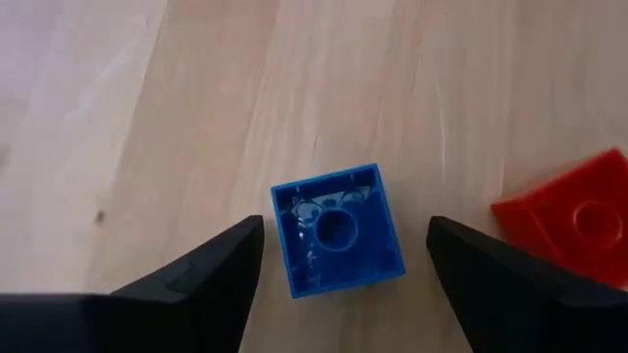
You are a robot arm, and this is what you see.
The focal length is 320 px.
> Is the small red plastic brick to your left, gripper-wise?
No.
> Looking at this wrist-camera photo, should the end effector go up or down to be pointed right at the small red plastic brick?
Up.
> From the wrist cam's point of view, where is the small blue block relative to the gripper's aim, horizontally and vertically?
Left by 4 millimeters and up by 9 millimeters.
